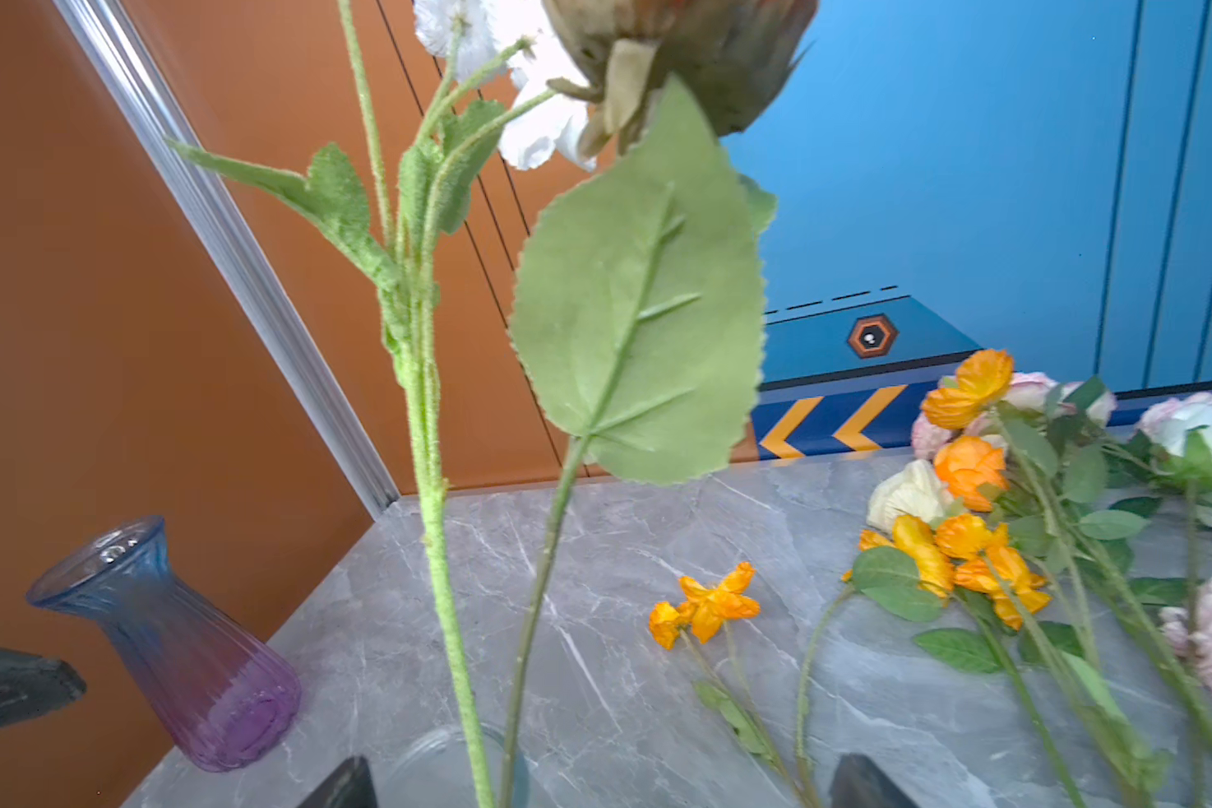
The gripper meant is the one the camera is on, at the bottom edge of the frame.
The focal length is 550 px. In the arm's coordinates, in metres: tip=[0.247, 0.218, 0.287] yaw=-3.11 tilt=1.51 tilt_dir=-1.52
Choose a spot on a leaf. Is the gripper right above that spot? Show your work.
Leaf: at (641, 288)
Going straight down, the gripper lands: below the image
Offset right in the image: about 0.030 m
Offset up in the image: about 0.081 m
Image right, in the arm's axes = (cos(yaw), sin(yaw)) = (cos(-3.11), sin(-3.11)) = (-1.000, -0.032)
Image up, in the arm's axes = (-sin(yaw), cos(yaw)) = (0.032, -1.000)
Move = offset right * image right + offset up * image up = 0.030 * (-1.000, -0.032) + 0.081 * (0.032, -1.000) = (-0.027, -0.082) m
New position = tip + move = (0.247, 0.218) + (-0.027, -0.082) = (0.220, 0.136) m
Distance to move = sqrt((-0.027)^2 + (-0.082)^2) = 0.086 m
Lined up (within 0.02 m)? 0.086 >= 0.02, so no
